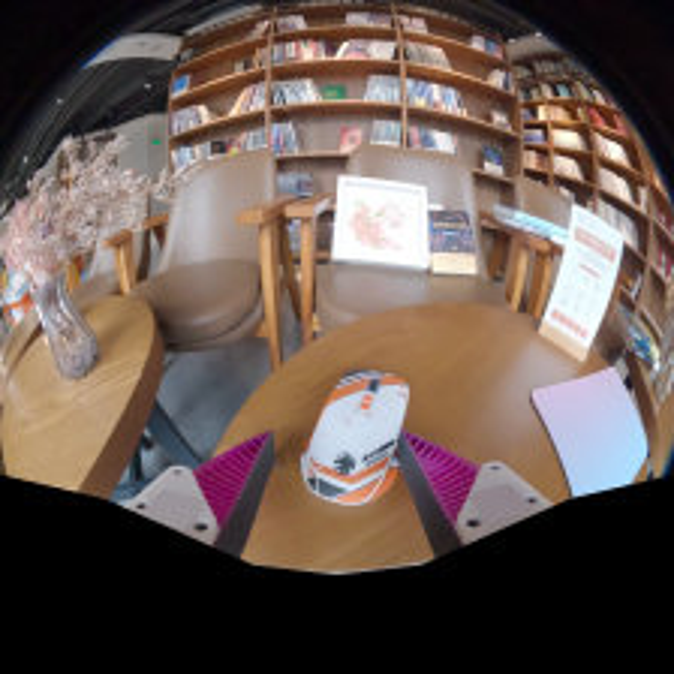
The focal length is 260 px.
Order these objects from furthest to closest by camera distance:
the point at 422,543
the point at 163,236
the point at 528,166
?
the point at 528,166, the point at 163,236, the point at 422,543

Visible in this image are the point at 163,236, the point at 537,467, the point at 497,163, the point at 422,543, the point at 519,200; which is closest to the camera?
the point at 422,543

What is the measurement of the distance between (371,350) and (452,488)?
21.2 cm

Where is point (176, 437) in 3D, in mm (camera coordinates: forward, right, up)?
(432, -328, -207)

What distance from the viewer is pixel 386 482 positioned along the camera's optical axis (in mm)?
148

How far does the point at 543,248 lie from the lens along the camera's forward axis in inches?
18.05

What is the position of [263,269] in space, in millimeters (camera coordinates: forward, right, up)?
(624, -184, 166)

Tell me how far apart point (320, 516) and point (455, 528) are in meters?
0.120

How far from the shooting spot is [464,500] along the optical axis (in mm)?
75

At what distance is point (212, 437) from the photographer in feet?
2.427

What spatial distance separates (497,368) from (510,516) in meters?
0.246

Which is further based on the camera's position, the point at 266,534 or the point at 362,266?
the point at 362,266

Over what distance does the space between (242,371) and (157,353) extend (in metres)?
0.698

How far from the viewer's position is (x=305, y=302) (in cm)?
69.8

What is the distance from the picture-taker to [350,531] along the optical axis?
0.141 metres

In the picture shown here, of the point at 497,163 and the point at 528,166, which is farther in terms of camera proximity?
the point at 528,166

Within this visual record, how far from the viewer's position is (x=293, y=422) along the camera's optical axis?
21.6cm

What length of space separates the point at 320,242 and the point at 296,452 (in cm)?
164.9

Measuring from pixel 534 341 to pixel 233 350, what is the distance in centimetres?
108.8

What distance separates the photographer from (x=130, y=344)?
0.292 m

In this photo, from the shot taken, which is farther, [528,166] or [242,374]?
[528,166]

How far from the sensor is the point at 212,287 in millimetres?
646

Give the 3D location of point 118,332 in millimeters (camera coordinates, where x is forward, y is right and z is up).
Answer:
(318, -359, 6)
